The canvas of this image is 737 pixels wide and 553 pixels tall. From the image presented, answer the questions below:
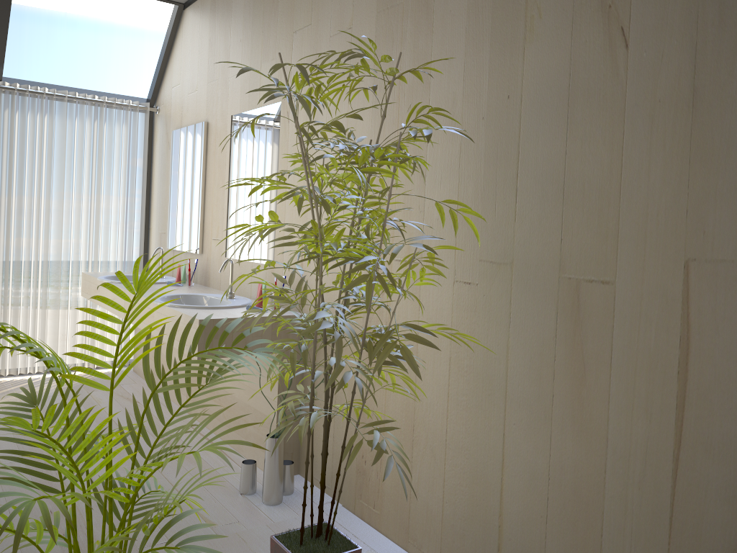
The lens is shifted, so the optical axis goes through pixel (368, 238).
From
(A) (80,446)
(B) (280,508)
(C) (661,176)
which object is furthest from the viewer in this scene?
(B) (280,508)

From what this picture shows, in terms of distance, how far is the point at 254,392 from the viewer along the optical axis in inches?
126

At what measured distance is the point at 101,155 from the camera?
483 centimetres

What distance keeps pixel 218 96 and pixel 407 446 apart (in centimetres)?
260

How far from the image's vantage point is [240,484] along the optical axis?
283cm

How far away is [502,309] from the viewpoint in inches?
80.4

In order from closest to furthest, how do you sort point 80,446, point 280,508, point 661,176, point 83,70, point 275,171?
1. point 80,446
2. point 661,176
3. point 280,508
4. point 275,171
5. point 83,70

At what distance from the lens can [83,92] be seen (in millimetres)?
4858

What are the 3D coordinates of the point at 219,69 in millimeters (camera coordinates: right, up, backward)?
(-943, 1070, -4041)

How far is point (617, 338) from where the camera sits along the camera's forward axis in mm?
1703

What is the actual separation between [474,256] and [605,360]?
57 cm

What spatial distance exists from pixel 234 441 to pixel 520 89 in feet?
4.43

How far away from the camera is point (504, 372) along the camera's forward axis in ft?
6.64

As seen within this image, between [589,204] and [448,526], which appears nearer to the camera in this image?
[589,204]

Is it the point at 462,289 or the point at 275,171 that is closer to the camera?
the point at 462,289

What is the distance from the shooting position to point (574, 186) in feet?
6.00

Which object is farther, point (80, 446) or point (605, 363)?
point (605, 363)

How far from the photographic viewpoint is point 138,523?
1568mm

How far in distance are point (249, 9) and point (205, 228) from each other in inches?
55.0

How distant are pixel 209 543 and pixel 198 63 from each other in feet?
10.2

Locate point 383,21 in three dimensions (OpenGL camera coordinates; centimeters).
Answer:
(6, 89, -261)

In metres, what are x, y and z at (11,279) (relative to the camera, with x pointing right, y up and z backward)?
(-2.55, -0.30, -4.55)

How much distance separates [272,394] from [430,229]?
1.25 meters
